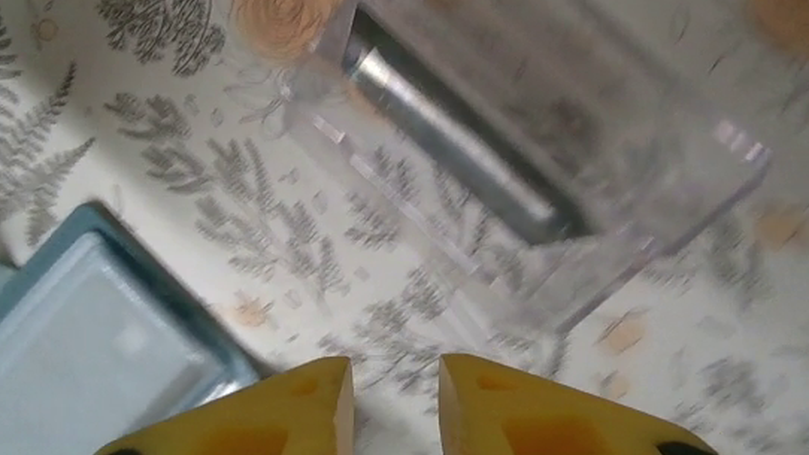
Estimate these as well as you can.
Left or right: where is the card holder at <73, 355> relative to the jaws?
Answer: left
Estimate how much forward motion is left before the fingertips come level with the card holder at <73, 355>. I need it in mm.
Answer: 91 mm
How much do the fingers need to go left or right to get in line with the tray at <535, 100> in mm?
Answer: 49 mm right
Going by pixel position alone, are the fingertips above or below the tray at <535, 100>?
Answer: below
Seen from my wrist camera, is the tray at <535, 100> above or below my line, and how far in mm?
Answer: 7 mm up
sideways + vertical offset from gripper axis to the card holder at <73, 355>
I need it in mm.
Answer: 115 mm left / 82 mm down
